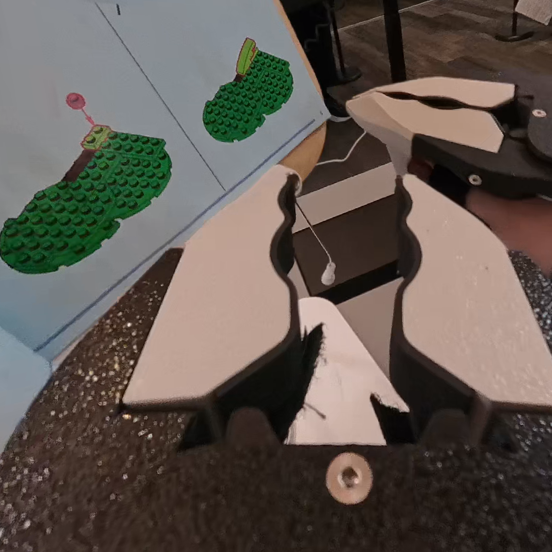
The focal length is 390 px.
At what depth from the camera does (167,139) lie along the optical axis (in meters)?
0.181

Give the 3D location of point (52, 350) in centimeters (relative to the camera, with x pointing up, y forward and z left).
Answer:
(-2.3, 16.6, 7.7)

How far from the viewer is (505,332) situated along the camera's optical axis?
0.069 metres

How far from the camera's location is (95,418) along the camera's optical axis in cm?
7.0

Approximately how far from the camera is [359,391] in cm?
29.5

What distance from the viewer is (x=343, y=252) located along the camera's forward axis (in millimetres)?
395

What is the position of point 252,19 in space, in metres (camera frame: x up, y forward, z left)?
(0.144, 0.201, 0.012)

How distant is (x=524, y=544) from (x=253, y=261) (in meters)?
0.067

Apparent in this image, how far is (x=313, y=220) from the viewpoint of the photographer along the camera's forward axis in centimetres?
44.3

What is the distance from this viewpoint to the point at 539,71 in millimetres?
1801

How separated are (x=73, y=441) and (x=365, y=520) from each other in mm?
43

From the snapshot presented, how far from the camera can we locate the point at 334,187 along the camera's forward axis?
0.473m

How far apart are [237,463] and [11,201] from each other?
0.448ft

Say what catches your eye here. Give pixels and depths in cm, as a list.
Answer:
- open instruction booklet (91, 125): 16.3 cm
